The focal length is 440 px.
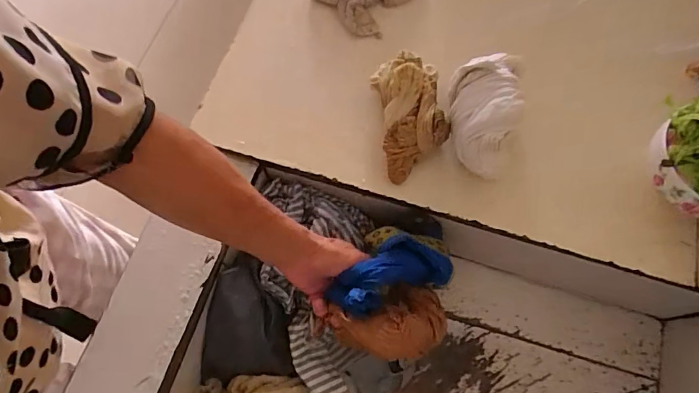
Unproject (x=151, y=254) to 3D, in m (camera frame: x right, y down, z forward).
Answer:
(-0.216, 0.063, 0.476)

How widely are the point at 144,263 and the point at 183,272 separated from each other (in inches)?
1.63

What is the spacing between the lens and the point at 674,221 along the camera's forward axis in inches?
19.80

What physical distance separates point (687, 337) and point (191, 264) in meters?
0.61

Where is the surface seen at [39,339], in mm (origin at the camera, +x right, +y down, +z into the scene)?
(-279, 128, 393)

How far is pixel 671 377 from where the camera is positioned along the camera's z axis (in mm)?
548

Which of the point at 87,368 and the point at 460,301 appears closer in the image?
the point at 87,368

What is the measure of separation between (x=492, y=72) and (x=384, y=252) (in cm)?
22.8

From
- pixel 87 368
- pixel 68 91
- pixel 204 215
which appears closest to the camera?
pixel 68 91

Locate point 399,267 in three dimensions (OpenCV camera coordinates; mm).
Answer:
(53, 75, 461)

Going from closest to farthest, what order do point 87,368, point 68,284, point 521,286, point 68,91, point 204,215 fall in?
point 68,91 → point 204,215 → point 87,368 → point 68,284 → point 521,286

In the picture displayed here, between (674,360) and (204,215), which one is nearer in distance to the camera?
(204,215)

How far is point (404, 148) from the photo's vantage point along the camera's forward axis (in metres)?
0.49

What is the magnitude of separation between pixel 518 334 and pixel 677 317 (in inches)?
7.68

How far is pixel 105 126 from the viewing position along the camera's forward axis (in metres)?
0.28

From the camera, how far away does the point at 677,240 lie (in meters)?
0.50

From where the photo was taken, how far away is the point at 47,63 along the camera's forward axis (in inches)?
9.19

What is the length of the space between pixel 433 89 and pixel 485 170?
11.0cm

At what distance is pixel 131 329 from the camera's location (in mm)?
457

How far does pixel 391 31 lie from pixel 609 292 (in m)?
0.45

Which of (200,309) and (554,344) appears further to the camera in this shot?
(554,344)

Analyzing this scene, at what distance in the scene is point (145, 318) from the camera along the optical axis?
1.510 ft

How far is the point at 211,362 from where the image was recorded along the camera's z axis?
1.656 feet
